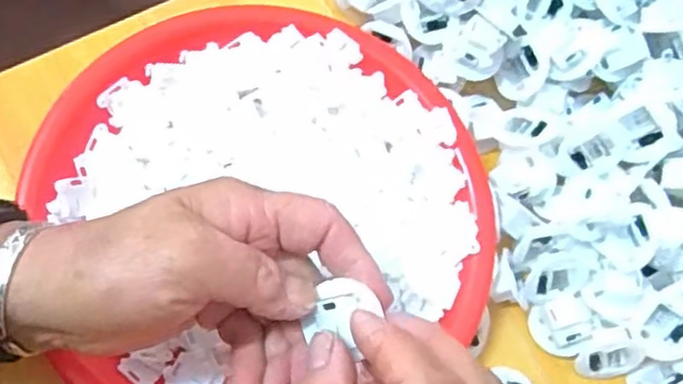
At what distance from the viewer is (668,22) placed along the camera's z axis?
0.394 m

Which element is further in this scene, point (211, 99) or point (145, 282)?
point (211, 99)

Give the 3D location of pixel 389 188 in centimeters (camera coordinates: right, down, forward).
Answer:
(2.3, -0.1, 36.7)

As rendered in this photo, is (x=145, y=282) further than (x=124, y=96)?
No

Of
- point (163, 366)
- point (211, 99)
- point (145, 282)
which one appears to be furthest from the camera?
point (211, 99)

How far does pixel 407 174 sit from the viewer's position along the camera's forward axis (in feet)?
1.210

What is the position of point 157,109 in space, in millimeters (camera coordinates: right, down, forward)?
(-97, -42, 367)

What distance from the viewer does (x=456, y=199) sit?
1.198 feet

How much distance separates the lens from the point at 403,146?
1.230ft

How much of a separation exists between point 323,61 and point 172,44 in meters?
0.080

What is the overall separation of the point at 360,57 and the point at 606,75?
5.07 inches

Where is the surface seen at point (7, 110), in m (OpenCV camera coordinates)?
(-0.183, -0.044, 0.374)

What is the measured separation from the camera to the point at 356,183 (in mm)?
365

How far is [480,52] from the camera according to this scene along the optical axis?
0.386 meters

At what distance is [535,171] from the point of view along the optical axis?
0.377 m

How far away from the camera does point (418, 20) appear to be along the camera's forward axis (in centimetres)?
38.9

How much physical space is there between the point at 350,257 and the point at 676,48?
8.54 inches

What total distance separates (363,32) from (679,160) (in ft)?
0.576

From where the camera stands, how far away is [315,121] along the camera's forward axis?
36.6cm

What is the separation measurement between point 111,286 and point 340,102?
0.178 meters

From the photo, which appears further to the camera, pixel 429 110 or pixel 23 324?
pixel 429 110

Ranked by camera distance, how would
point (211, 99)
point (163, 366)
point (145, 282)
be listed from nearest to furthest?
1. point (145, 282)
2. point (163, 366)
3. point (211, 99)

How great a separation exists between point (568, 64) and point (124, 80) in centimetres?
22.9
